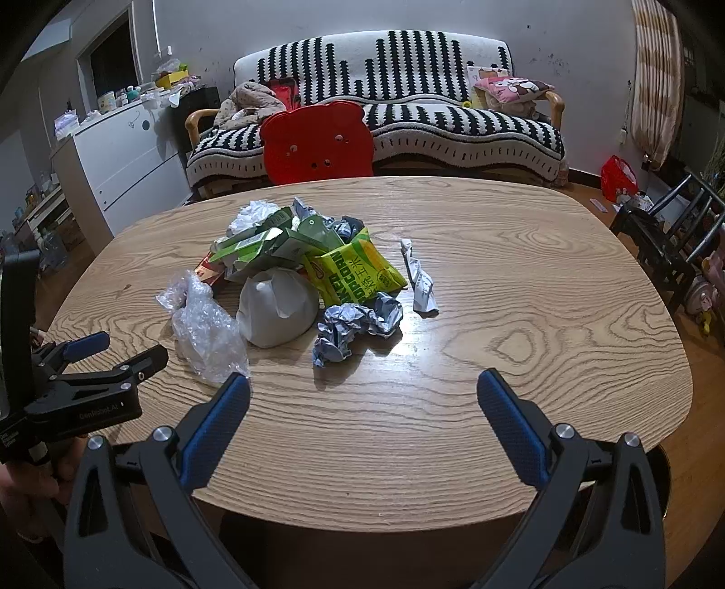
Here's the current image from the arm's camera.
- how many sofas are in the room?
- there is one sofa.
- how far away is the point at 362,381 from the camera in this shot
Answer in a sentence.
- As far as I can tell, the point at 362,381 is 22.7 cm from the camera.
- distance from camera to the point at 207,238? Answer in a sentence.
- The camera sees the point at 207,238 at a depth of 41.6 cm.
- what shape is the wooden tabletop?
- a rounded oval
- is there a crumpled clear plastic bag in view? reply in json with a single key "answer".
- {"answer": "yes"}
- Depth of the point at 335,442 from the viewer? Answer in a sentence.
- Relative to the camera, the point at 335,442 sits at a depth of 19.2 cm.
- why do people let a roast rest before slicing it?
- resting lets the juices settle back into the meat so fewer run out when you cut it.
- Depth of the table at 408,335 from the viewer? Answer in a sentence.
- The table at 408,335 lies at roughly 25.5 cm from the camera.
